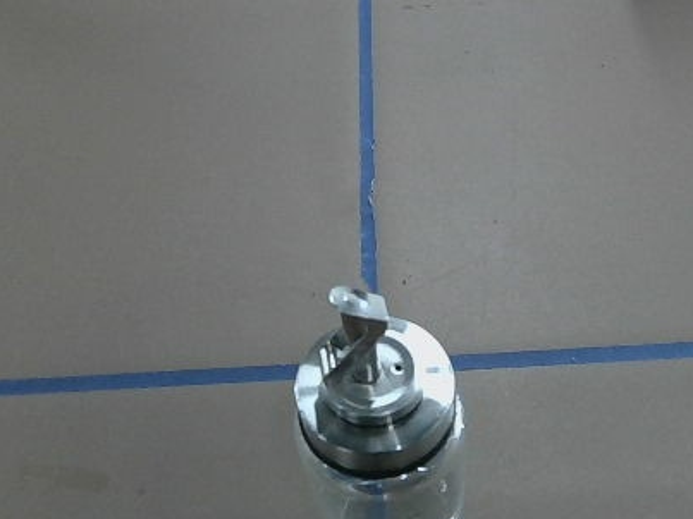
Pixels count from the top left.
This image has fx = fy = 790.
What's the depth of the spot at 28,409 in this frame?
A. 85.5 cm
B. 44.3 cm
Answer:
B
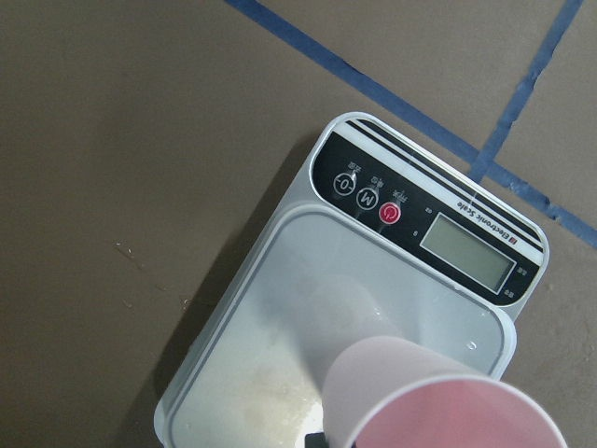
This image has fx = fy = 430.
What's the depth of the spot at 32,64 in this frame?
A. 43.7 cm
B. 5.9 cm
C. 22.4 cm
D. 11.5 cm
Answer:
C
